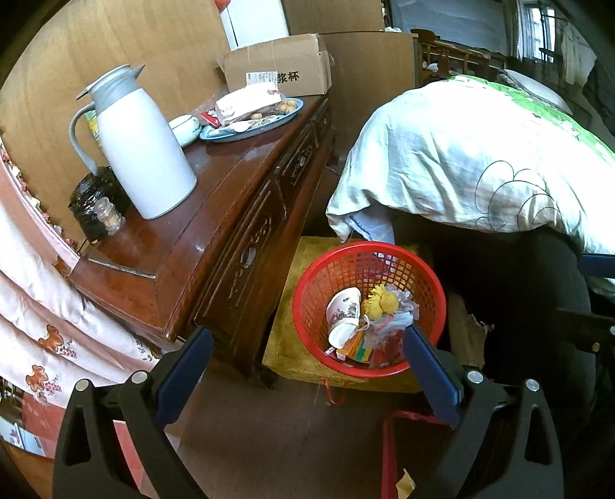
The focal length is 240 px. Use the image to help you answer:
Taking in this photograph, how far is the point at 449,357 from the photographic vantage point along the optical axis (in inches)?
3.19

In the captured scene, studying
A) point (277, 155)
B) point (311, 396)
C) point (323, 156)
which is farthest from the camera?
point (323, 156)

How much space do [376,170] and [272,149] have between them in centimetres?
25.9

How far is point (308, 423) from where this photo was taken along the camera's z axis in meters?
0.498

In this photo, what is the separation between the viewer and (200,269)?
0.288 m

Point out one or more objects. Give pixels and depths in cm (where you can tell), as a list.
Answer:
- pale quilt (461,161): 23.1 cm
- cardboard box (280,65): 63.8 cm
- white thermos jug (142,153): 29.1 cm
- yellow foam net (381,299)
- red mesh basket (307,303)
- dark wooden dresser (230,200): 36.4 cm

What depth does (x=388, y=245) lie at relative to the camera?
36.1 cm

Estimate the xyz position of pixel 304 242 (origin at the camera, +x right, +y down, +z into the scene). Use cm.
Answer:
(-1.4, -5.0, 63.2)

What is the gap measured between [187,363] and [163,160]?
1.273 ft

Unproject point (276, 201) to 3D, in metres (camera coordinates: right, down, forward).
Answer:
(-0.073, -0.130, 0.502)

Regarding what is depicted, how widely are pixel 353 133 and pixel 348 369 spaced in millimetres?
1092

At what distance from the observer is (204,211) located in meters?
0.357

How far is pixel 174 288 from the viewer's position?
0.267m

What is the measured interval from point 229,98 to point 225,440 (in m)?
0.939

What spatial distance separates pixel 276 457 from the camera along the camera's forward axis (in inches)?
17.61

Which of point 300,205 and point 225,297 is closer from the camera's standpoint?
point 225,297

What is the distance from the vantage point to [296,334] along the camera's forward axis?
1.570ft

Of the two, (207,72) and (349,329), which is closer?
(349,329)
